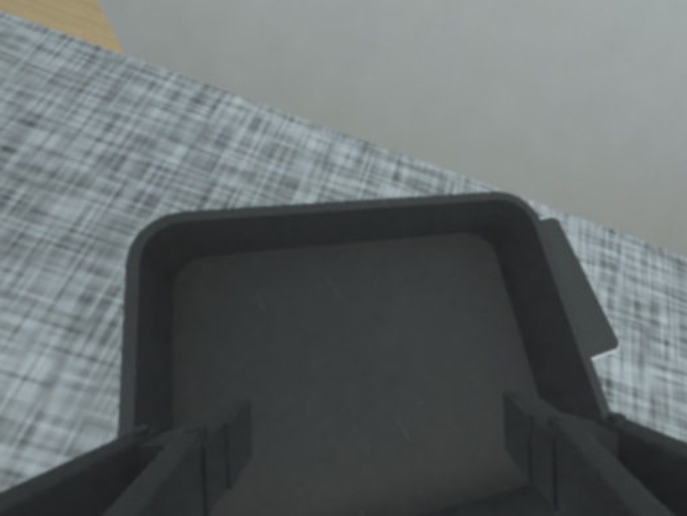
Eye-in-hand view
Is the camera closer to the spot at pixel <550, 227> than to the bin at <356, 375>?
no
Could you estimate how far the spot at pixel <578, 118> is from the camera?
around 58.3cm
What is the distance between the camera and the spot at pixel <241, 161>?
around 34.3cm
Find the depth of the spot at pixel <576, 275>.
around 32.9cm
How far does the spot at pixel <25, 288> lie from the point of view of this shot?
around 28.4cm
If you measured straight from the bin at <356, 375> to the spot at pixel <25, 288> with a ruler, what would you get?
around 25.3cm
